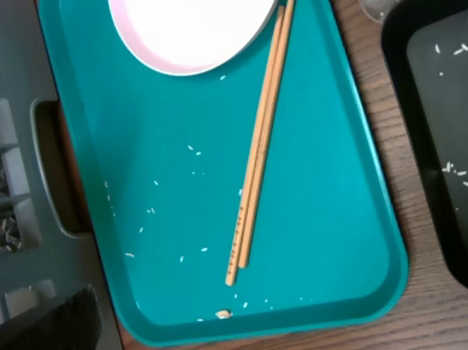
> Sideways, where's the teal serving tray at pixel (160, 126) compared to the fingertips?
[1] left 12.1 centimeters [2] right 12.1 centimeters
[1]
> The teal serving tray at pixel (160, 126): still ahead of the fingertips after they advance 48 centimeters in the direction they face?
[1] Yes [2] No
[2]
